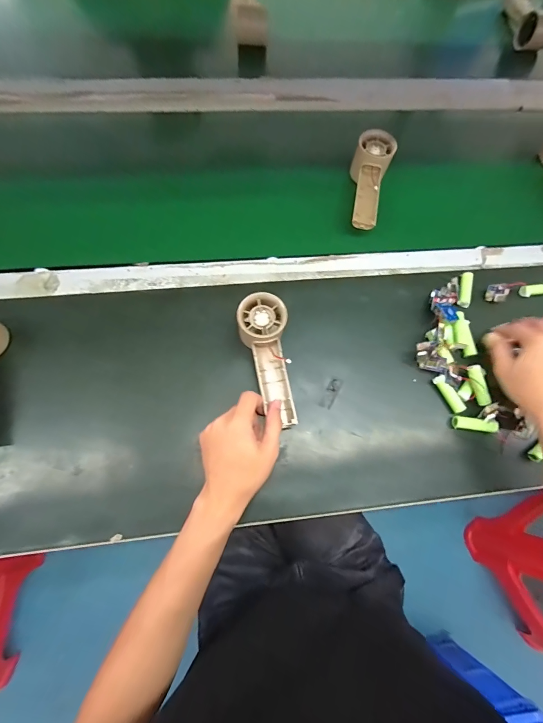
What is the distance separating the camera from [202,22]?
1043mm

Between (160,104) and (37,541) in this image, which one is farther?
(160,104)

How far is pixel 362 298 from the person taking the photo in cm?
46.0

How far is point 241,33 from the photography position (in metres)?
0.60

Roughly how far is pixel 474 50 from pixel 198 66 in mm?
869

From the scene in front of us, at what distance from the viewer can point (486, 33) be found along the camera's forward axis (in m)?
0.76

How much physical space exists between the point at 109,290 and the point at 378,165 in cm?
43.6

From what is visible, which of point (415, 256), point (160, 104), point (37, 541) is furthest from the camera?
point (160, 104)

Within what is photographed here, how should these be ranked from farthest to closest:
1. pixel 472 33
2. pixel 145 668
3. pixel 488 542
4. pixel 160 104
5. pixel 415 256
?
pixel 488 542, pixel 472 33, pixel 160 104, pixel 415 256, pixel 145 668

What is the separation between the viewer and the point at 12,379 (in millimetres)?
398

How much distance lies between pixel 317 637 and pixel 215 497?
197mm

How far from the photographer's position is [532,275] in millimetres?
487

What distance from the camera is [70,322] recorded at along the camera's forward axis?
0.42 meters

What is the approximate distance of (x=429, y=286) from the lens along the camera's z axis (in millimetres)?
468

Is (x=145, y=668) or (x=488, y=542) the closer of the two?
(x=145, y=668)

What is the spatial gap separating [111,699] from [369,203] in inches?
25.04

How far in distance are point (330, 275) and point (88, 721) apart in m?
0.54

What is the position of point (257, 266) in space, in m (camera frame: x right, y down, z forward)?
(-0.020, -0.136, 0.460)

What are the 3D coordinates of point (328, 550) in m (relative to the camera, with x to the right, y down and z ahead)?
(0.086, 0.284, 0.486)

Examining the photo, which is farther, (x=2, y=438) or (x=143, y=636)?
(x=2, y=438)

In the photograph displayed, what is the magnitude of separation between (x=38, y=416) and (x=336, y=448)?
1.212 ft

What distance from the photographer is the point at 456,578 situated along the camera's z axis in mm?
1047

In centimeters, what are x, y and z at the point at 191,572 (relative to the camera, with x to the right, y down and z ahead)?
(-7.7, 20.4, 31.3)
